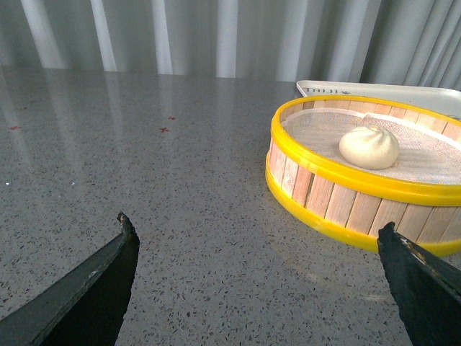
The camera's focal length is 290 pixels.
**Question for the scene: gripper goes 10 inches ahead in its facing direction — is the steamer basket @ (346, 202) still beyond it? (yes/no)**
No

**Which way is the steamer basket @ (346, 202) from the gripper, left or right?**
Right

